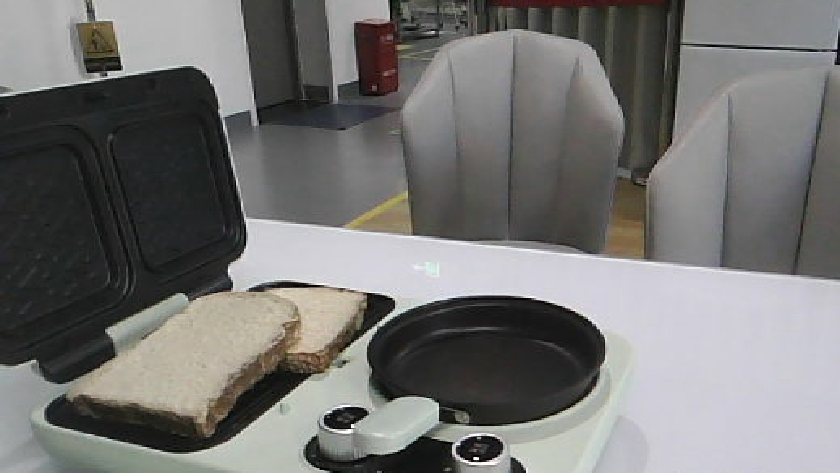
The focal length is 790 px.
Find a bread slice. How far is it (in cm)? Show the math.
Location: (182, 379)
Endpoints: (123, 422), (293, 305)
Apparent span = sqrt((293 - 123)^2 + (422 - 305)^2) = 206 px
Real span ≈ 13.2 cm
Distance = focal length * real span / apparent span = 790 * 13.2 / 206 = 50.6 cm
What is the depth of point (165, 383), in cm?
49.9
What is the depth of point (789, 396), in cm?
64.0
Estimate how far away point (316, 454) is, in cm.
45.8
